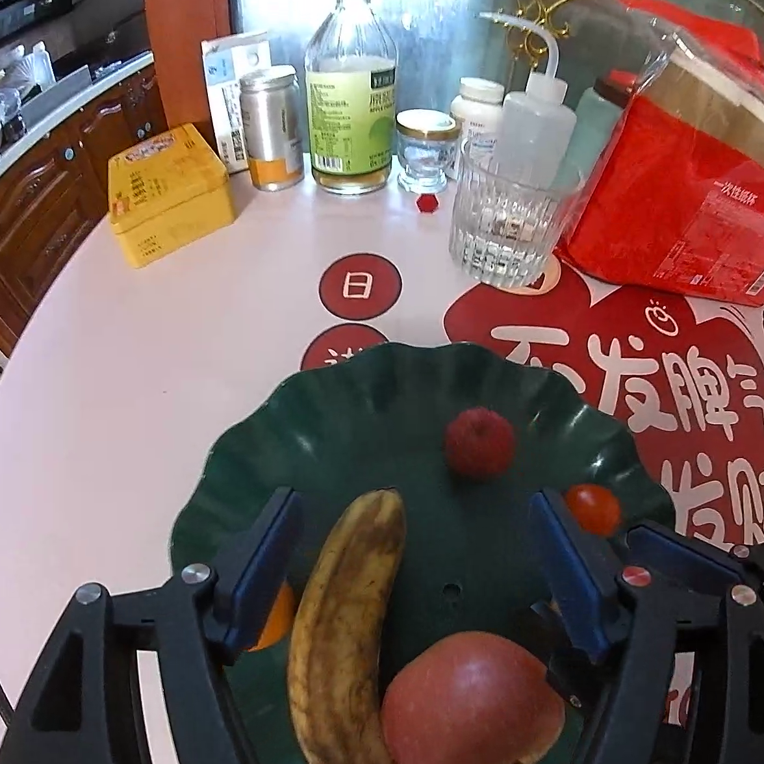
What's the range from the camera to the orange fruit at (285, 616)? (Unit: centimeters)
~13.4 cm
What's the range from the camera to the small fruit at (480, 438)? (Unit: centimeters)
~18.0 cm
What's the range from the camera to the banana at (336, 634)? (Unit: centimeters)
~12.5 cm
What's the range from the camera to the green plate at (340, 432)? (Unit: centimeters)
~19.1 cm
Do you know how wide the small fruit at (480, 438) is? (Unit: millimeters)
~33 mm
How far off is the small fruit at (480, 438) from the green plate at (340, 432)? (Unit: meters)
~0.067 m
